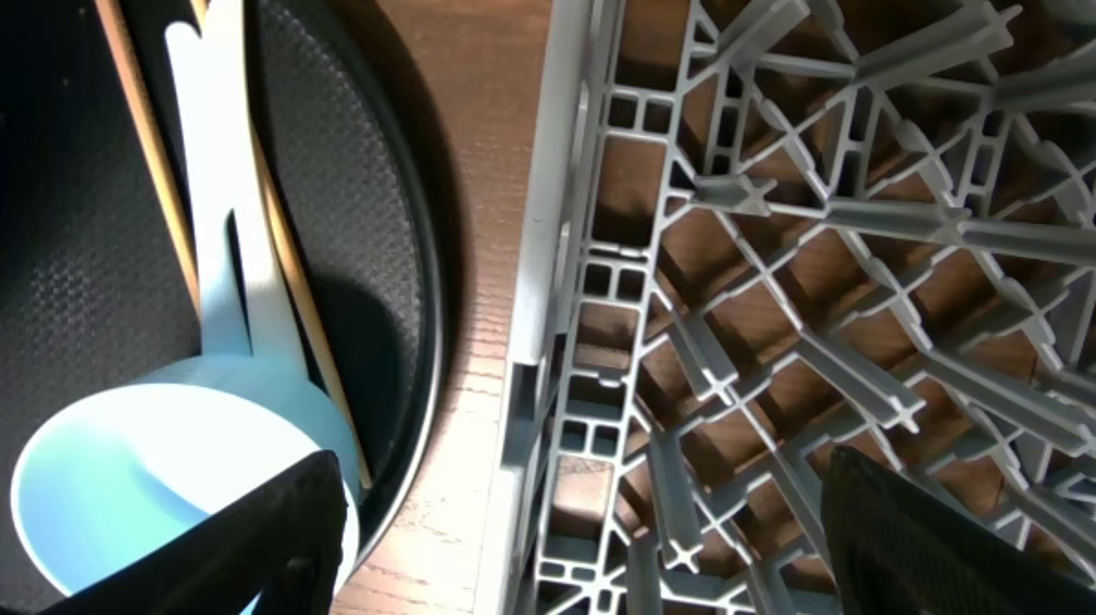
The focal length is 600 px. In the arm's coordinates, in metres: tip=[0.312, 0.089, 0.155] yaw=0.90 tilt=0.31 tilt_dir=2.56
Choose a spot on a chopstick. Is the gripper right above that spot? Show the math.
Chopstick: pixel (153, 147)
Spot straight below the gripper: (595, 318)
Gap right in the picture ≈ -0.186 m
Gap up in the picture ≈ 0.072 m
Picture right, in the arm's axes = (cos(yaw), sin(yaw)) = (cos(0.90), sin(0.90)) = (0.622, 0.783)
Picture up, in the arm's axes = (-sin(yaw), cos(yaw)) = (-0.783, 0.622)
Move = gap right × picture right + gap up × picture up = -0.186 × (0.622, 0.783) + 0.072 × (-0.783, 0.622) = (-0.172, -0.101) m
Target = tip + move = (0.312, 0.089) + (-0.172, -0.101) = (0.140, -0.012) m
Length of the move = √((-0.172)² + (-0.101)²) = 0.199 m
Lined up (within 0.02 m)? 0.199 ≥ 0.02, so no
